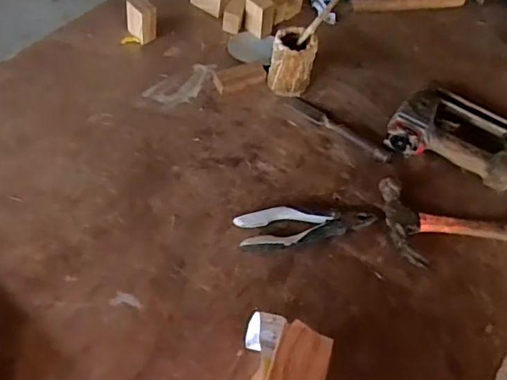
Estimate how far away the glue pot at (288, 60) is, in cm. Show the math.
Edge pixels: (298, 26), (286, 97)
Physical size across the view: about 11.4 cm
Apparent size = sqrt((298 - 286)^2 + (97 - 26)^2) = 72 px
Focal length: about 530 px
Depth = focal length * physical size / apparent size = 530 * 11.4 / 72 = 83.9 cm
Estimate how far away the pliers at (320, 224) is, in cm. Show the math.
Edge pixels: (232, 220), (376, 220)
Physical size across the view: about 19.7 cm
Apparent size = 376 - 232 = 144 px
Depth = focal length * physical size / apparent size = 530 * 19.7 / 144 = 72.5 cm
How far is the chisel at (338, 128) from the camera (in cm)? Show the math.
Edge pixels: (285, 97), (389, 160)
Physical size across the view: about 19.1 cm
Apparent size = sqrt((389 - 285)^2 + (160 - 97)^2) = 122 px
Depth = focal length * physical size / apparent size = 530 * 19.1 / 122 = 83.0 cm
